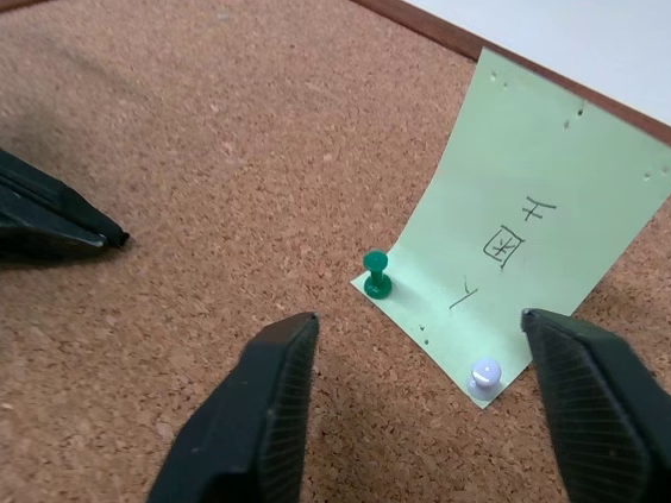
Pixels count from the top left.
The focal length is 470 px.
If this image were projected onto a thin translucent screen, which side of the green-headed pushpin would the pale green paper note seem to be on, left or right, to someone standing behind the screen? left
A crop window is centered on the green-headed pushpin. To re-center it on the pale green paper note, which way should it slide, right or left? right
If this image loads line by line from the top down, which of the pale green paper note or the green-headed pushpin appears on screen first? the pale green paper note
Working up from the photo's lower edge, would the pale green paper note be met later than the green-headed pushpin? yes
